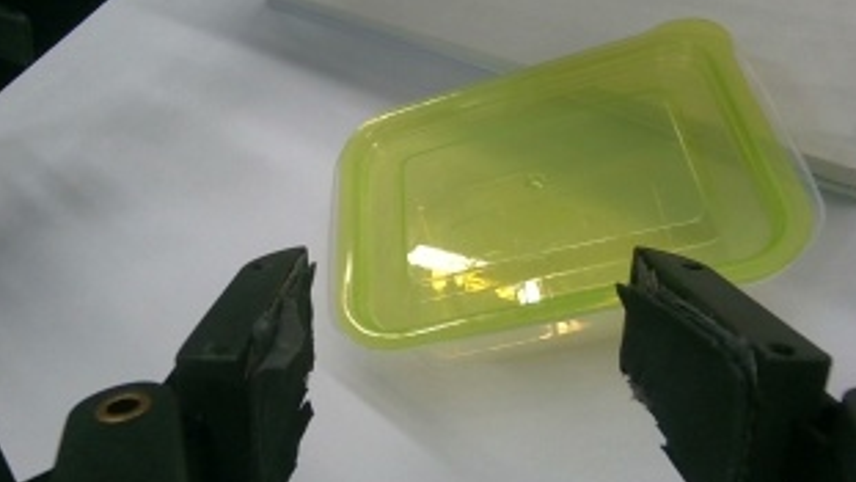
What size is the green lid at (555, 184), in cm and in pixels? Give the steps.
True size ≈ 15.2 cm
Opposite edges: (337, 232), (776, 137)
Size in pixels = √((776 - 337)² + (232 - 137)²) = 449 px
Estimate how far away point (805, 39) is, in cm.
24.6
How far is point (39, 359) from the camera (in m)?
0.32
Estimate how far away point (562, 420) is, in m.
0.21
